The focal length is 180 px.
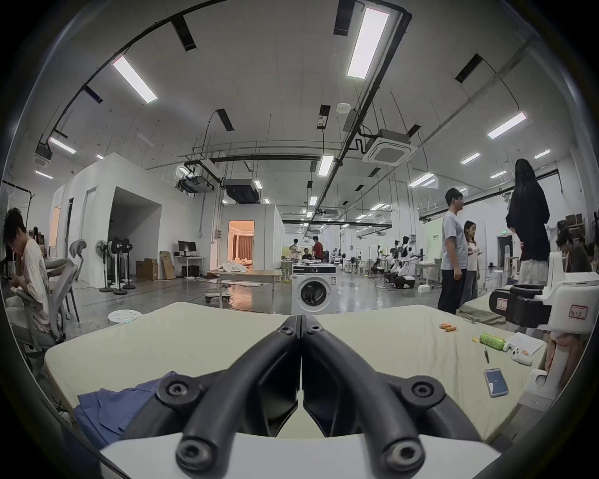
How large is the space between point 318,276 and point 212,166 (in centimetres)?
442.0

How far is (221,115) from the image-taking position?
451.9cm

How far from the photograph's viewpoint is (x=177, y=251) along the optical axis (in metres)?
5.293

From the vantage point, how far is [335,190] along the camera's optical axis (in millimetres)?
8761

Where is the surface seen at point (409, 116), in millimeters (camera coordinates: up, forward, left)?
(3964, 4049, -3506)

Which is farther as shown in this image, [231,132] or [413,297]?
[231,132]

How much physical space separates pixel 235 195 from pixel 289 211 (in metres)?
3.280

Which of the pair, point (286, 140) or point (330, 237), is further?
point (330, 237)

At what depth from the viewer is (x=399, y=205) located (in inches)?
268.93

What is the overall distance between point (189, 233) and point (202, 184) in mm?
1921

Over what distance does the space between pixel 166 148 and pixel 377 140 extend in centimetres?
812.2

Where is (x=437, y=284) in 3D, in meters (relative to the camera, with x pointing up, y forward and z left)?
(-1.463, 4.532, -4.484)

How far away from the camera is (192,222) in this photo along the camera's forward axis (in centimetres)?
613.5

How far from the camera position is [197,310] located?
3.363 ft

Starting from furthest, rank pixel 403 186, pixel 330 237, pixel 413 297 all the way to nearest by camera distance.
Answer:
pixel 330 237
pixel 403 186
pixel 413 297

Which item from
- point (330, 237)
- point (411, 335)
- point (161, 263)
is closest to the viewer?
point (411, 335)

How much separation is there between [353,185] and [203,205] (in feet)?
23.981

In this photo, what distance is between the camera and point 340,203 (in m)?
8.743

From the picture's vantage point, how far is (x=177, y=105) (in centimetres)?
356.1

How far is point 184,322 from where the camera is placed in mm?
796

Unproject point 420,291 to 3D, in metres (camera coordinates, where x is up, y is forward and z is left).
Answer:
(-1.341, 3.807, -3.154)

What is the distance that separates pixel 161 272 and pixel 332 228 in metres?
7.550

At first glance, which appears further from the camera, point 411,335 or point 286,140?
point 286,140
